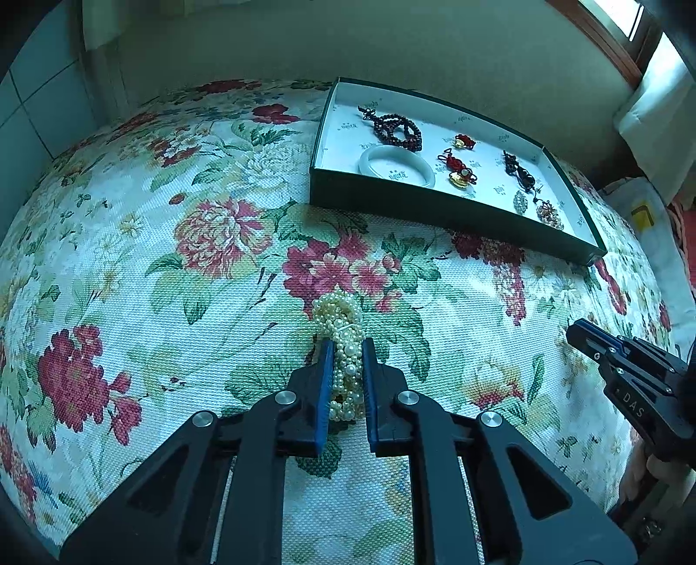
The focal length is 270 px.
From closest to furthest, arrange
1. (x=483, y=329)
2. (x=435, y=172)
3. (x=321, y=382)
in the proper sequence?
(x=321, y=382)
(x=483, y=329)
(x=435, y=172)

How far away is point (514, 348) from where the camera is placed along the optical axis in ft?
0.526

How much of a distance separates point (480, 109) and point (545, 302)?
0.493 meters

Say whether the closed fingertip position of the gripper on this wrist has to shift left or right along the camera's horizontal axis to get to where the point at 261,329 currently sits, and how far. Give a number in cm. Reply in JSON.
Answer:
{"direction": "left", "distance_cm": 4.7}

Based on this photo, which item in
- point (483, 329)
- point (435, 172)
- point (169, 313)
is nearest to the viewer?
point (169, 313)

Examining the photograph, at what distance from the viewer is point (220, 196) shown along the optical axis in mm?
184

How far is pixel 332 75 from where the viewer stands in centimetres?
40.0

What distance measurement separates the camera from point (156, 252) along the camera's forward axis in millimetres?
152

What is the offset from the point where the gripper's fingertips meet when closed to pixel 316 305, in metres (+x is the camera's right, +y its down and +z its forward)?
(-0.015, -0.022, 0.004)

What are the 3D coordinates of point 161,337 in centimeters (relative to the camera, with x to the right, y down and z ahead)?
(-10.9, 3.3, 12.7)

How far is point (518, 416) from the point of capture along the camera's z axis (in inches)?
5.35

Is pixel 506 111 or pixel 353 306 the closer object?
pixel 353 306

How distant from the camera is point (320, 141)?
0.619 feet

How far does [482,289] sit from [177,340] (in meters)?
0.205

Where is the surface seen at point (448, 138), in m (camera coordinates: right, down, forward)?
(0.127, -0.179, 0.286)

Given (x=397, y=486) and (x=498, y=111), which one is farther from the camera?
(x=498, y=111)

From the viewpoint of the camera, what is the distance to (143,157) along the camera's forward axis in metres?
0.199

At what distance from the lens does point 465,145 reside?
0.280 m

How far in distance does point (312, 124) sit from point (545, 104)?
1.909 feet

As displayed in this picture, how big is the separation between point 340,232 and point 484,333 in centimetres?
12.1

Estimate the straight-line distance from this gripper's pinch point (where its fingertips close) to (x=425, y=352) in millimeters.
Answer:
51

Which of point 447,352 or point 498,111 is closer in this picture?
point 447,352

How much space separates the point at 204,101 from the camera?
0.979 ft

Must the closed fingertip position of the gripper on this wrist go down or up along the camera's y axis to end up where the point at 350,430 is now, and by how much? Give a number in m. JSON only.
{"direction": "down", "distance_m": 0.042}

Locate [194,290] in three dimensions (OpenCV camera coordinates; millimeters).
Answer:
(-93, 6, 145)

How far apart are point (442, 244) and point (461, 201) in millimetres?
37

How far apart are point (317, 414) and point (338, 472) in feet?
0.224
